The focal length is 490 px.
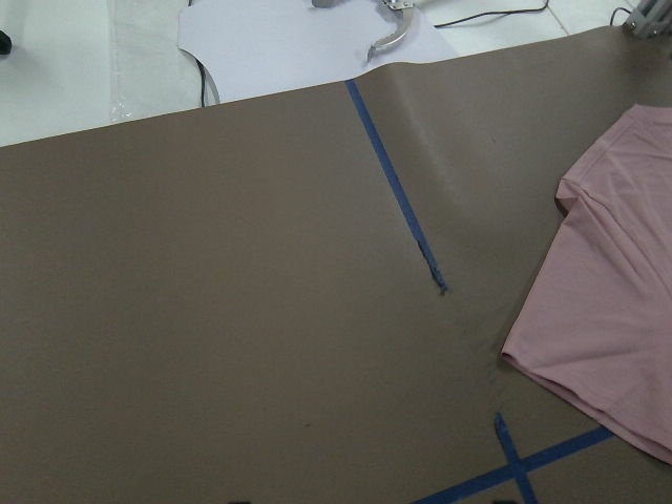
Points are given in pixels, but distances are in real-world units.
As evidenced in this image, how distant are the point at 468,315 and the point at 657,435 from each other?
17.6cm

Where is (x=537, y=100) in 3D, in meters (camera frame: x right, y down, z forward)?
(0.220, -0.170, 0.537)

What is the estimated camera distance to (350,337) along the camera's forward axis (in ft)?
1.33

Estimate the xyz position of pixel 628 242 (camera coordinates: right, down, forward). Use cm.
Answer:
(28.1, -1.2, 46.9)

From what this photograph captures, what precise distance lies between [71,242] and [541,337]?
40.9 centimetres

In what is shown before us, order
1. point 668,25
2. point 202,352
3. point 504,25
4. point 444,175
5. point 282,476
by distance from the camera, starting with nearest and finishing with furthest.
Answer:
1. point 282,476
2. point 202,352
3. point 444,175
4. point 668,25
5. point 504,25

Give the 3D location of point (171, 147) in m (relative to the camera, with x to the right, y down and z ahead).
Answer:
(-0.157, -0.103, 0.466)

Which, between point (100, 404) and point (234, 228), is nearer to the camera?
point (100, 404)

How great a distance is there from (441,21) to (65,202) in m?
0.58

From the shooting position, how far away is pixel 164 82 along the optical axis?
62.8cm

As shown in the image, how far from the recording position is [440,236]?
0.45 m

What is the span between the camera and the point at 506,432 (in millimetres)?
384

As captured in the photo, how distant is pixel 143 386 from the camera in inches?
14.68

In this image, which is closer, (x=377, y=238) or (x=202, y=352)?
(x=202, y=352)

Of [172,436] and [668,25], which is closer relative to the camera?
[172,436]

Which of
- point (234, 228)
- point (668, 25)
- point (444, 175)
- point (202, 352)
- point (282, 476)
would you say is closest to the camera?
point (282, 476)

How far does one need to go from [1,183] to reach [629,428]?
57.5 cm

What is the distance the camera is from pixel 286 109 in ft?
1.63

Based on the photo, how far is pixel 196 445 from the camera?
359 millimetres

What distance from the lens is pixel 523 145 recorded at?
0.51 meters

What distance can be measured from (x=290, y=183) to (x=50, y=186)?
8.42 inches

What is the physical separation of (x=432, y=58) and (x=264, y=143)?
0.33m

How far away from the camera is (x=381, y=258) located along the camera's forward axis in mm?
437
